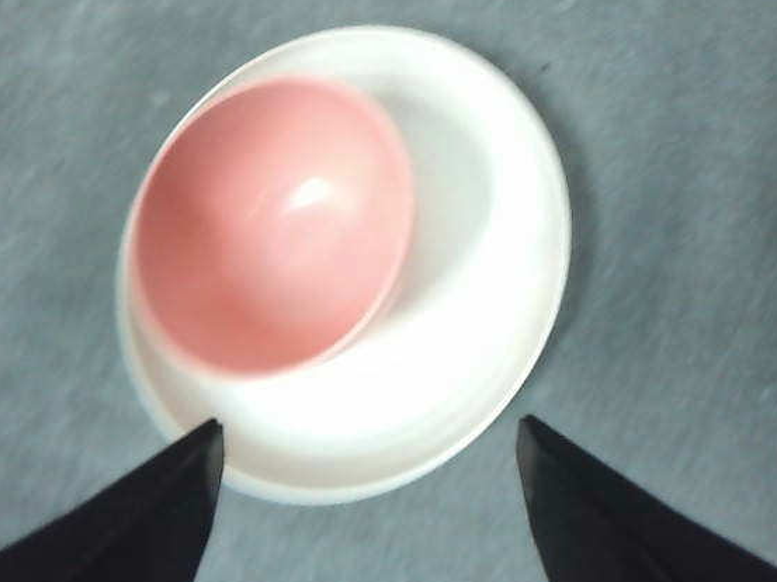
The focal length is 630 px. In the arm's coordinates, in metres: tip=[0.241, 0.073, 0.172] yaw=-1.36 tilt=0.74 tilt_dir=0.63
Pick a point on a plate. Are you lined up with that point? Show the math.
Plate: pixel (484, 262)
Going straight down, the gripper lands at: (495, 460)
Error right in the image ~ 0.001 m
Error up in the image ~ 0.081 m
Image right, in the arm's axes = (cos(yaw), sin(yaw)) = (cos(-1.36), sin(-1.36)) = (0.209, -0.978)
Image up, in the arm's axes = (-sin(yaw), cos(yaw)) = (0.978, 0.209)
Move = error right * image right + error up * image up = 0.001 * (0.209, -0.978) + 0.081 * (0.978, 0.209) = (0.079, 0.016) m
New position = tip + move = (0.241, 0.073) + (0.079, 0.016) = (0.320, 0.089) m
Length of the move = sqrt(0.079**2 + 0.016**2) = 0.081 m
Lined up (within 0.02 m)? 0.081 >= 0.02, so no
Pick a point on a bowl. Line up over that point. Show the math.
Bowl: pixel (276, 225)
Going straight down, the gripper lands at: (495, 460)
Error right in the image ~ -0.097 m
Error up in the image ~ 0.109 m
Image right, in the arm's axes = (cos(yaw), sin(yaw)) = (cos(-1.36), sin(-1.36)) = (0.209, -0.978)
Image up, in the arm's axes = (-sin(yaw), cos(yaw)) = (0.978, 0.209)
Move = error right * image right + error up * image up = -0.097 * (0.209, -0.978) + 0.109 * (0.978, 0.209) = (0.086, 0.118) m
New position = tip + move = (0.241, 0.073) + (0.086, 0.118) = (0.327, 0.191) m
Length of the move = sqrt(0.086**2 + 0.118**2) = 0.146 m
Lined up to begin with (within 0.02 m)? 0.146 >= 0.02, so no
